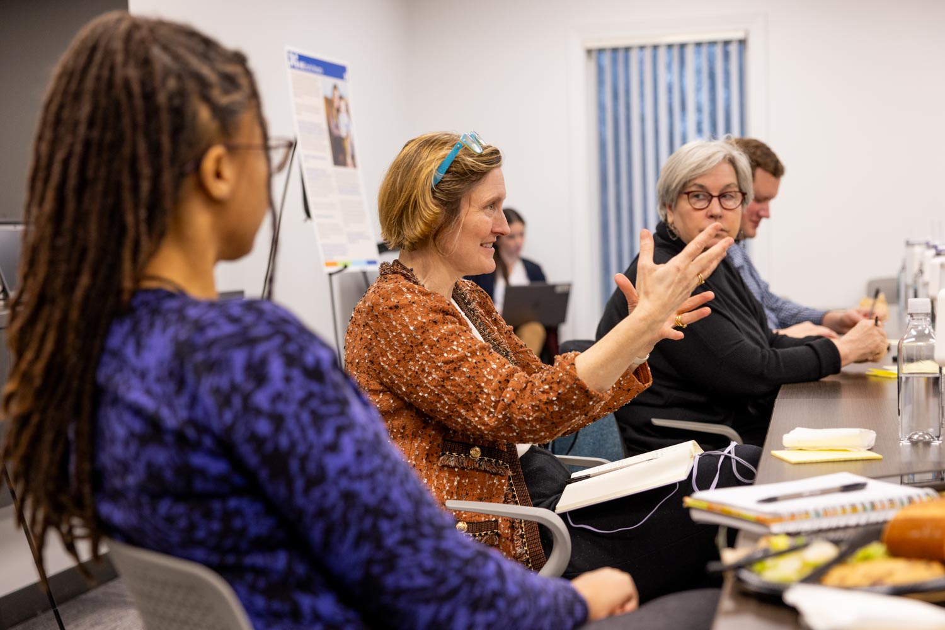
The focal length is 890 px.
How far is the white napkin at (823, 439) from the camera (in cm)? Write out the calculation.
Edge pixels: (782, 438), (875, 438)
True size parallel to the image plane ~ 15.5 cm
Size in pixels = 875 - 782 = 93 px
Depth = focal length * true size / size in pixels = 890 * 15.5 / 93 = 148.3 cm
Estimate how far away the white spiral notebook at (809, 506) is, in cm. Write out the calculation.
Edge pixels: (691, 517), (930, 490)
True size parallel to the image plane ~ 27.2 cm
Size in pixels = sqrt((930 - 691)**2 + (517 - 490)**2) = 241 px
Depth = focal length * true size / size in pixels = 890 * 27.2 / 241 = 100.4 cm
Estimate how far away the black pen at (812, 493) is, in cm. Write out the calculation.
Edge pixels: (758, 502), (866, 484)
True size parallel to the image plane ~ 13.4 cm
Size in pixels = sqrt((866 - 758)**2 + (502 - 484)**2) = 109 px
Depth = focal length * true size / size in pixels = 890 * 13.4 / 109 = 109.4 cm
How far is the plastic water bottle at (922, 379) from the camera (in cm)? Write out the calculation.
Edge pixels: (920, 298), (919, 443)
True size parallel to the image plane ~ 26.2 cm
Size in pixels = sqrt((920 - 919)**2 + (443 - 298)**2) = 145 px
Depth = focal length * true size / size in pixels = 890 * 26.2 / 145 = 160.8 cm
